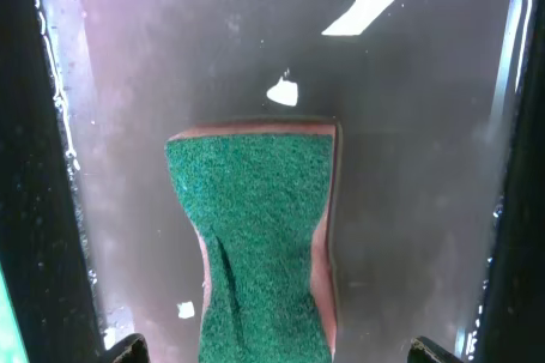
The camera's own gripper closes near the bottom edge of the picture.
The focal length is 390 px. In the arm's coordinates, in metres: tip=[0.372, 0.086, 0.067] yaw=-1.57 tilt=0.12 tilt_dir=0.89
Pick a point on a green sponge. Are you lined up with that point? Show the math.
Green sponge: pixel (250, 179)
Spot straight below the gripper: (286, 279)
Error right in the picture ≈ -0.012 m
Error up in the picture ≈ 0.034 m
Picture right, in the arm's axes = (cos(yaw), sin(yaw)) = (cos(-1.57), sin(-1.57)) = (0.001, -1.000)
Picture up, in the arm's axes = (-sin(yaw), cos(yaw)) = (1.000, 0.001)
Move = error right * picture right + error up * picture up = -0.012 * (0.001, -1.000) + 0.034 * (1.000, 0.001) = (0.034, 0.012) m
Target = tip + move = (0.372, 0.086) + (0.034, 0.012) = (0.406, 0.098) m
Distance to move = sqrt(0.034^2 + 0.012^2) = 0.036 m
Lined up (within 0.02 m)? 0.036 >= 0.02, so no
